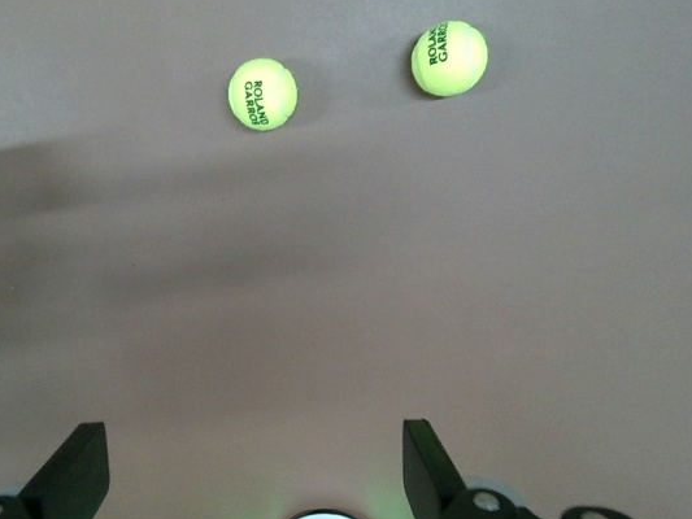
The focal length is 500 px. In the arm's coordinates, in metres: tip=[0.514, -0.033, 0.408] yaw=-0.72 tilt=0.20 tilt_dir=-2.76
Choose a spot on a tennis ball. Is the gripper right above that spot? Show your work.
Tennis ball: pixel (451, 53)
Going straight down, the gripper lands at: (309, 192)
Error right in the image ≈ 0.130 m
Error up in the image ≈ 0.139 m
Image right, in the arm's axes = (cos(yaw), sin(yaw)) = (cos(-0.72), sin(-0.72)) = (0.752, -0.659)
Image up, in the arm's axes = (-sin(yaw), cos(yaw)) = (0.659, 0.752)
Move = error right × image right + error up × image up = 0.130 × (0.752, -0.659) + 0.139 × (0.659, 0.752) = (0.189, 0.019) m
New position = tip + move = (0.514, -0.033) + (0.189, 0.019) = (0.703, -0.014) m
Length of the move = √(0.189² + 0.019²) = 0.190 m
Lined up (within 0.02 m)? 0.190 ≥ 0.02, so no
